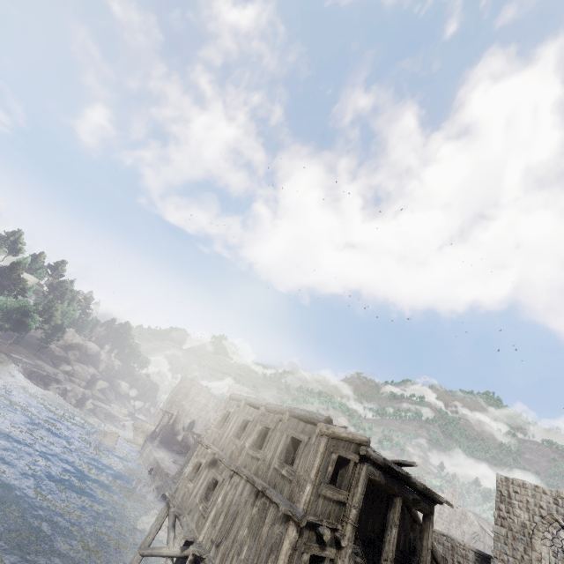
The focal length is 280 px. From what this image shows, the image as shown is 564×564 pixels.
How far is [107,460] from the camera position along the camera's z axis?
3244cm

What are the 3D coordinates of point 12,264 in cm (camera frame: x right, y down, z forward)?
(-6927, -442, 7256)

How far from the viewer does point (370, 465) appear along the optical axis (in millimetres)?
10523

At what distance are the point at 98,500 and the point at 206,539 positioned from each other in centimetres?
1779

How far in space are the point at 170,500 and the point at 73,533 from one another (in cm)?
836

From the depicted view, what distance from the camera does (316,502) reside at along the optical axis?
925 cm

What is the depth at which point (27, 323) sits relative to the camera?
57.2 metres

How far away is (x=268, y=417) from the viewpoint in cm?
1310

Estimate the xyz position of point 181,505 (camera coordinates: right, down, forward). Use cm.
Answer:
(-487, 1078, 1361)

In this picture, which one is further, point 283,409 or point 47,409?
point 47,409

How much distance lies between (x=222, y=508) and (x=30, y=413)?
38656 mm

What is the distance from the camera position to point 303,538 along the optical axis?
8703 millimetres

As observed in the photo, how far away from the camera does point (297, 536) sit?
8.52 metres

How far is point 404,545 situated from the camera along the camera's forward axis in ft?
44.2

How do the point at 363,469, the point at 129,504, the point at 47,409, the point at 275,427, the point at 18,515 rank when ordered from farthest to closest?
the point at 47,409 > the point at 129,504 > the point at 18,515 > the point at 275,427 > the point at 363,469

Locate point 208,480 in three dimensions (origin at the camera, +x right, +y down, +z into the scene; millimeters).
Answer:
(-3488, 9420, 13367)

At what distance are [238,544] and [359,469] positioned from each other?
487cm

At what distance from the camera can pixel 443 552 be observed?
65.4ft

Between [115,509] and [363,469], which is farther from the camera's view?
[115,509]

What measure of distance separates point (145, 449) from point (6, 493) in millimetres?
24407

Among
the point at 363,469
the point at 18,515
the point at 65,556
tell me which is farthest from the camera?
the point at 18,515

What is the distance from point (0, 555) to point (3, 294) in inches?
3037

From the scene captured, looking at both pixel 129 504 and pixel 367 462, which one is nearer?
pixel 367 462
